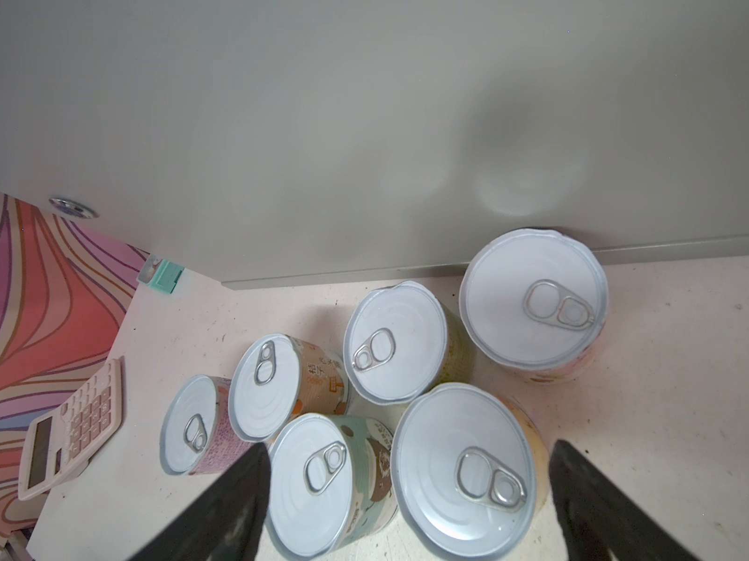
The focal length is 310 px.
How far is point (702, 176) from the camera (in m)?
0.134
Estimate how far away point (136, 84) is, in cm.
13.2
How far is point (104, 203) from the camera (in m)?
0.238
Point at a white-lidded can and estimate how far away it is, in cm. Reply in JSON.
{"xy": [533, 287], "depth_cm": 16.9}
